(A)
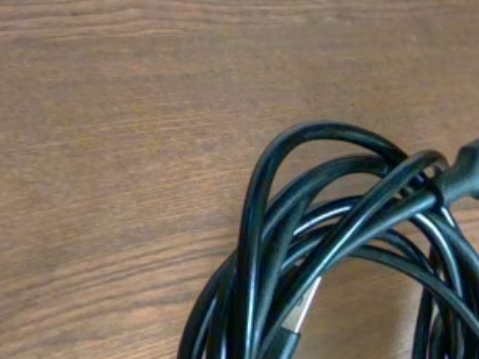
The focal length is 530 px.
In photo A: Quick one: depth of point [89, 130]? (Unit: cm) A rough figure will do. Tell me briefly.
Estimated at 30 cm.
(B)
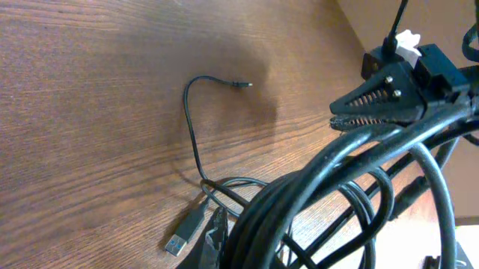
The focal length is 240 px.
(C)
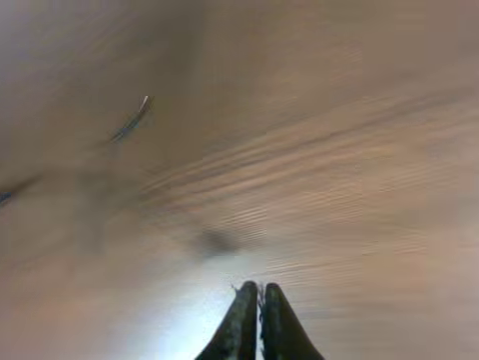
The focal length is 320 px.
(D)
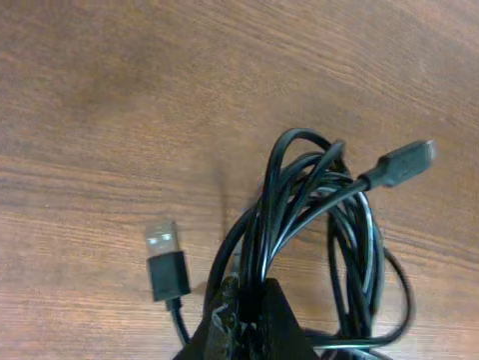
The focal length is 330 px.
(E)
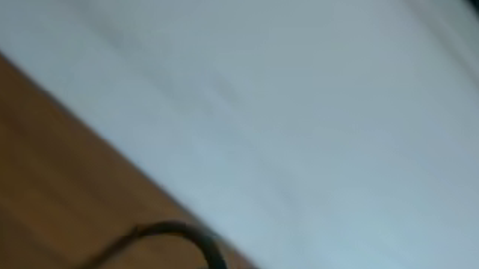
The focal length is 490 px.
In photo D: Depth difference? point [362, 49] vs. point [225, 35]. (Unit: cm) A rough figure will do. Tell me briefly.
5 cm behind.
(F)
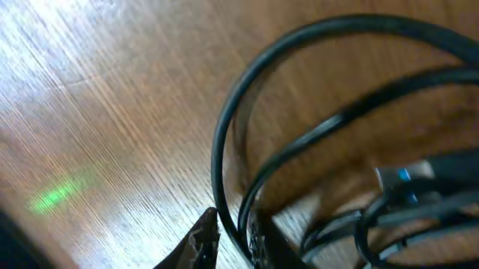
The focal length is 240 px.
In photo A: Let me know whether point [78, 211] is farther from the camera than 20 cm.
Yes.
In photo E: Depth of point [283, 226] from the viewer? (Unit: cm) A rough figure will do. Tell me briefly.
Roughly 61 cm.
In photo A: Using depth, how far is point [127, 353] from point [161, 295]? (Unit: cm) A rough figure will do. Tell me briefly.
Just about 4 cm.
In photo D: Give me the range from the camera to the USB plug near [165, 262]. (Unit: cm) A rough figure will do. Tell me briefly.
Approximately 25 cm.
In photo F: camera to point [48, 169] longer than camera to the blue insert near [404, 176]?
Yes.
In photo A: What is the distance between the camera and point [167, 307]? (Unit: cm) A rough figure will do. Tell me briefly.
29 cm or so.
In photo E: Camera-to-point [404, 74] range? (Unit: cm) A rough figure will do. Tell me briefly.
45 cm.
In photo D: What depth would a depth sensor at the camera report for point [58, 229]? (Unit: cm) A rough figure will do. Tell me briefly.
About 23 cm.
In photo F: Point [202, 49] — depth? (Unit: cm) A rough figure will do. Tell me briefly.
Looks like 8 cm.
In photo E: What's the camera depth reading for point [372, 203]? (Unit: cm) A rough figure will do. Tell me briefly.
56 cm from the camera.
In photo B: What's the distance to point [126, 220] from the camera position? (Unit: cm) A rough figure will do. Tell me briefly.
Depth: 18 cm.
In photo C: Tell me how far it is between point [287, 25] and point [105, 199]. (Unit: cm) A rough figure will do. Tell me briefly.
Just about 25 cm.
